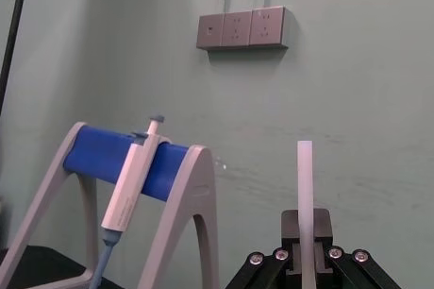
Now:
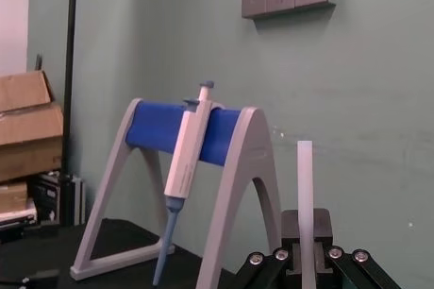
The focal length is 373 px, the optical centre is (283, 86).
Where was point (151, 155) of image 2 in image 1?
[88, 182]
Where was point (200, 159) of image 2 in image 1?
[142, 192]
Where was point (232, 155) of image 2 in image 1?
[176, 191]
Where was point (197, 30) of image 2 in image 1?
[149, 54]
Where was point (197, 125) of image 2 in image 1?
[143, 158]
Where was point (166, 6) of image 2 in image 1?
[119, 25]
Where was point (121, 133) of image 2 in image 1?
[59, 157]
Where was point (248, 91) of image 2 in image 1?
[195, 120]
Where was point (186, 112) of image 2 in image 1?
[133, 145]
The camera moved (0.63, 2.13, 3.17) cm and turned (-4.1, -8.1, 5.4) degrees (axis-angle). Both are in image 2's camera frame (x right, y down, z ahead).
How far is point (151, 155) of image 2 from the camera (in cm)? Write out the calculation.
In image 1: (88, 182)
Lens distortion: small
With the camera's turn undone = (88, 182) rotated by (4.1, 8.1, -5.4) degrees = (161, 163)
Parallax in x = 161 - 151 = 10 px
Pixels from centre = 161 - 283 = -122 px
Depth = (focal length × move right - pixels from centre × move ahead) / parallax = (373 × 0.63 - (-122) × 3.17) / 10 = (234.99 - (-386.74)) / 10 = 621.73 / 10 = 62.2 cm
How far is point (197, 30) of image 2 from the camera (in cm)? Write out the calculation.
In image 1: (149, 54)
Lens distortion: small
With the camera's turn undone = (149, 54) rotated by (4.1, 8.1, -5.4) degrees = (202, 39)
Parallax in y = 39 - 30 = 9 px, too small to triangulate
Depth by eye ≈ 112.9 cm
